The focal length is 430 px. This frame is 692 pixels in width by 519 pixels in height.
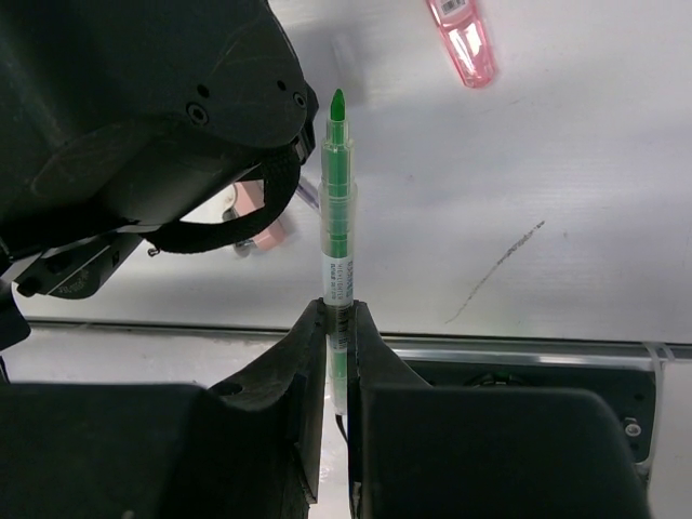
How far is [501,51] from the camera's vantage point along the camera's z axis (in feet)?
0.849

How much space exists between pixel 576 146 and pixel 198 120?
0.253 meters

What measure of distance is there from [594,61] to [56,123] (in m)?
0.278

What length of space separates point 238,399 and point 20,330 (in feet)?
0.321

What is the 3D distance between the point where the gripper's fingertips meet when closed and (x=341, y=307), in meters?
0.019

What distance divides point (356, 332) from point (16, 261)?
7.9 cm

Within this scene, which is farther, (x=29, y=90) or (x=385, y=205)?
(x=385, y=205)

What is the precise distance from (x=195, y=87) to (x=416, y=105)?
0.730 ft

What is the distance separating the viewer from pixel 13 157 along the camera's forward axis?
0.246ft

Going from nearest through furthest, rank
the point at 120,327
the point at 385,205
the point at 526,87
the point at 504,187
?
the point at 526,87, the point at 504,187, the point at 385,205, the point at 120,327

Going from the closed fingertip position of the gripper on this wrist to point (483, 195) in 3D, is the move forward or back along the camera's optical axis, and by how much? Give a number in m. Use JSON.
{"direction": "forward", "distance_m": 0.138}

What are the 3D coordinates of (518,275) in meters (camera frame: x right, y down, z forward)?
(0.114, 0.013, 0.297)

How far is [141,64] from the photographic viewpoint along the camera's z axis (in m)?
0.073

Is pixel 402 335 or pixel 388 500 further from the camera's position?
pixel 402 335

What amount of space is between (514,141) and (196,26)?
0.233 metres

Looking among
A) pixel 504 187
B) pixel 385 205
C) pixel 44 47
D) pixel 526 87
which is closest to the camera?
pixel 44 47

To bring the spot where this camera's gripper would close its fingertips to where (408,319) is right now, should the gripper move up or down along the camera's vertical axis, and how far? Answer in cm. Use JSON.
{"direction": "down", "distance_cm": 3.0}

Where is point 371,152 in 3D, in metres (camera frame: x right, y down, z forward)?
(0.011, -0.072, 0.297)

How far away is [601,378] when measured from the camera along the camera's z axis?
29.4 centimetres

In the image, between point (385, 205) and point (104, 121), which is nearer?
point (104, 121)

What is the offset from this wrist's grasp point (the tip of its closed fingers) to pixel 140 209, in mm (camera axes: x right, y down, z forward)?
(-50, -31, -41)

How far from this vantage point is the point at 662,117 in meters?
0.248

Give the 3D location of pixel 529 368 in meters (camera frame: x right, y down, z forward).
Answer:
(0.126, 0.081, 0.306)

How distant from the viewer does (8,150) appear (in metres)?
0.075

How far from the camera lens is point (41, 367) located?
0.445m

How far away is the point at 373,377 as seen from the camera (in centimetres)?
8.1

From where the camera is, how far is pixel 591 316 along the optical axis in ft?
0.960
